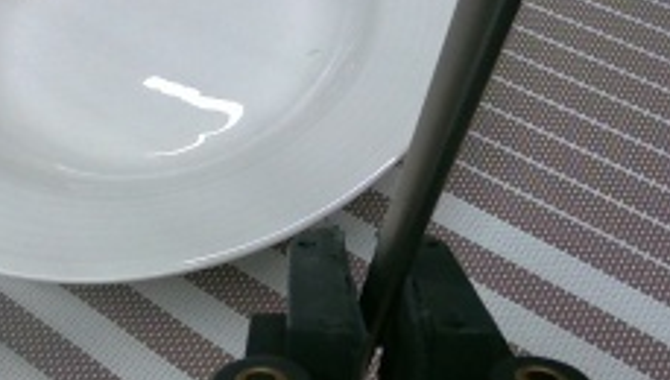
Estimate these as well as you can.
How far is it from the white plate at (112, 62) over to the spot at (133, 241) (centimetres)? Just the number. 8.8
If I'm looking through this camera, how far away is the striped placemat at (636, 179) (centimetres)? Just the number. 20.7
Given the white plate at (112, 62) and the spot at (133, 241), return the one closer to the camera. spot at (133, 241)
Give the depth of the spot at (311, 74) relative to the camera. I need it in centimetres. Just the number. 21.4
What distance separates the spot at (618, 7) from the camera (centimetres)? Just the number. 24.5
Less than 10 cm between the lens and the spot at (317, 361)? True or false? True.
